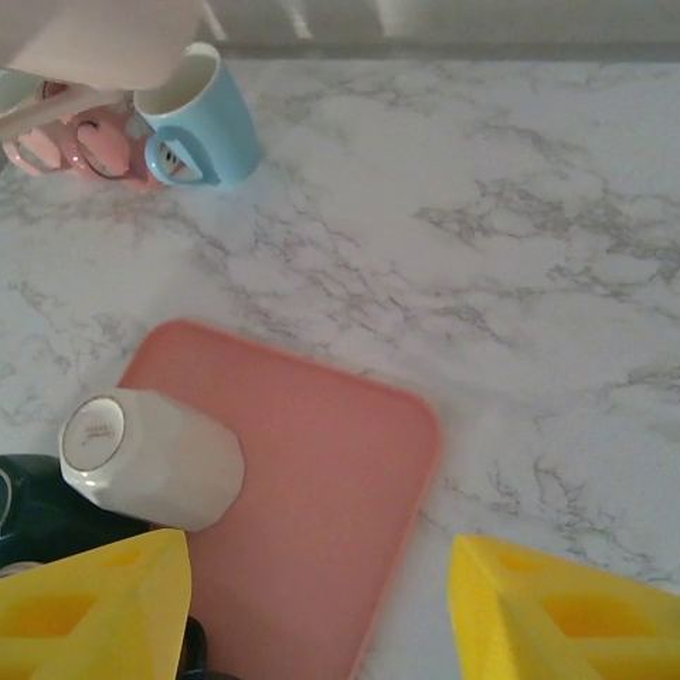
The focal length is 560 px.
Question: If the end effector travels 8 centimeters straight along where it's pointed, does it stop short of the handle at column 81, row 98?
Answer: yes

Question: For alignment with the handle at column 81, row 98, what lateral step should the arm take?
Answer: 8 centimeters left

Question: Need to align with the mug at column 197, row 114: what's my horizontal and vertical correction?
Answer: 10 centimeters left, then 5 centimeters up

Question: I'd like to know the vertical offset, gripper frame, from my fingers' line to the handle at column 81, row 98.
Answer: 7 centimeters up

